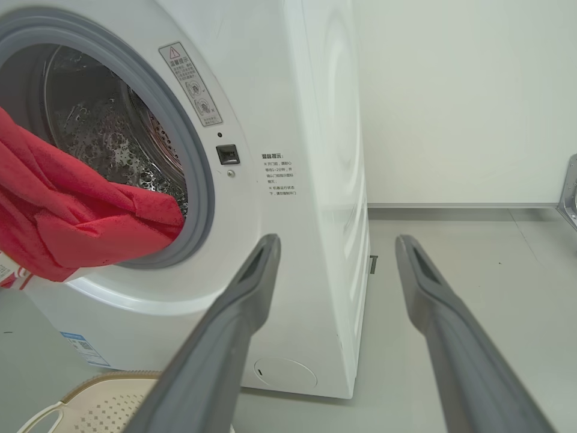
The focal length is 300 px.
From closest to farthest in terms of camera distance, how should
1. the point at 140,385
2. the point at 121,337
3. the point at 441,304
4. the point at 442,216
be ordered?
the point at 441,304 < the point at 140,385 < the point at 121,337 < the point at 442,216

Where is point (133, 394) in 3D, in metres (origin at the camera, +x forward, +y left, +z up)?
(0.507, 0.268, -0.305)

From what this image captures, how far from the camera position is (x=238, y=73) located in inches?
10.75

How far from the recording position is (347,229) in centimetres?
48.2

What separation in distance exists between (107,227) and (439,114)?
0.81 m

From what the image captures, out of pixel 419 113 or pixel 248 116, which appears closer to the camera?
pixel 248 116

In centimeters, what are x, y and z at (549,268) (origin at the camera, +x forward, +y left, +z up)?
(67.5, -68.3, -13.4)

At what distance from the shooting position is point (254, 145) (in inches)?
11.76

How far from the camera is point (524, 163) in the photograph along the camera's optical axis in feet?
2.52

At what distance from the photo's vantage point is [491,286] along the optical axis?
668 millimetres

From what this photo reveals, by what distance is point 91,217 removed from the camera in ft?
1.16

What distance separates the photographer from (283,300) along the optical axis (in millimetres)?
396

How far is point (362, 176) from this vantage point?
2.324 feet

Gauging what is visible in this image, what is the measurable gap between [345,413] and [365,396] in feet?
0.16

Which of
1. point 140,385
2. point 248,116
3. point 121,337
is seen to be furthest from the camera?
point 121,337

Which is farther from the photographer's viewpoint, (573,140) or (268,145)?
(573,140)

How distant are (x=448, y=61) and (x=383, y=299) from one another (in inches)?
24.69

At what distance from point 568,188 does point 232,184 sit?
0.97 meters

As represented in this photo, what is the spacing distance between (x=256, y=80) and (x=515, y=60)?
76.0 cm

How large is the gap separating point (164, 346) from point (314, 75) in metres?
0.51

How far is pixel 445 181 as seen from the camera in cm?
85.8

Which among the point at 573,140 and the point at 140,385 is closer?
the point at 140,385

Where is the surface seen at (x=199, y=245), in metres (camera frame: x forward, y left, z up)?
(0.414, 0.121, -0.039)
